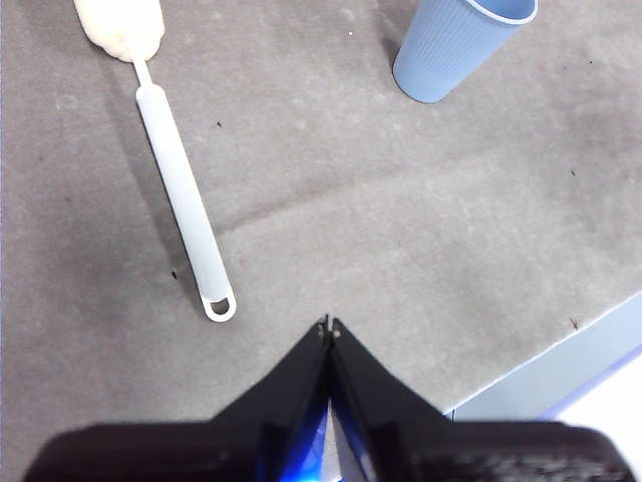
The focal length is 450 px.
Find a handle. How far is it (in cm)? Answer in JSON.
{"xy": [217, 295], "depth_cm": 28.3}
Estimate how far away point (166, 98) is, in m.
0.31
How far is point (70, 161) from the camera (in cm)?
29.2
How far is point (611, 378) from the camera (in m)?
0.37
